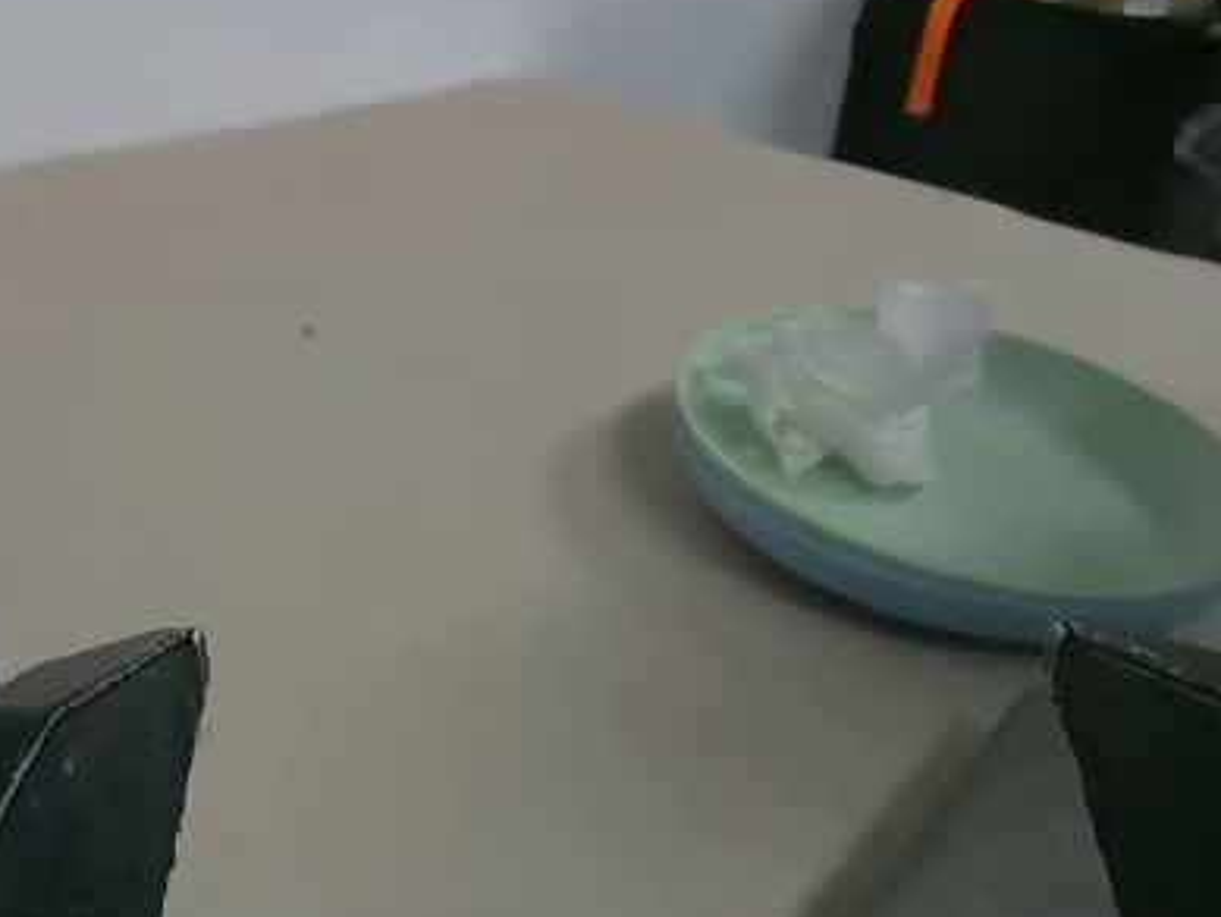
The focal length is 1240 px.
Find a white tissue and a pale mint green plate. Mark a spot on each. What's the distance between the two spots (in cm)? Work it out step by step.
White tissue: pixel (830, 384), depth ≈ 40.4 cm
Pale mint green plate: pixel (1081, 491), depth ≈ 41.0 cm
Offset in the image plane ≈ 9.3 cm
Depth offset = 41.0 - 40.4 = 0.6 cm
Distance = sqrt(offset in the image plane^2 + depth offset^2) = sqrt(9.3^2 + 0.6^2) = 9.3 cm
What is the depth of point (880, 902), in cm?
22.8
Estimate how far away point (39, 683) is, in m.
0.083
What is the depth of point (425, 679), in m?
0.309
